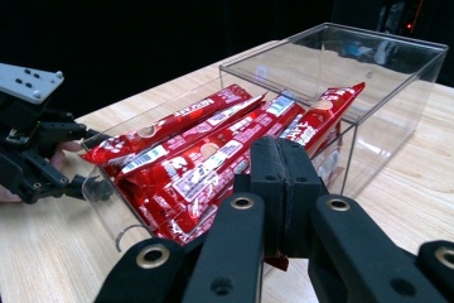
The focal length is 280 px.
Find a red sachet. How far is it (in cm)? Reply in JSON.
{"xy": [117, 150], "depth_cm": 19.7}
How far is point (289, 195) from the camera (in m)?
0.079
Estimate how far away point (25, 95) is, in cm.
22.8
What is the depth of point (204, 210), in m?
0.158
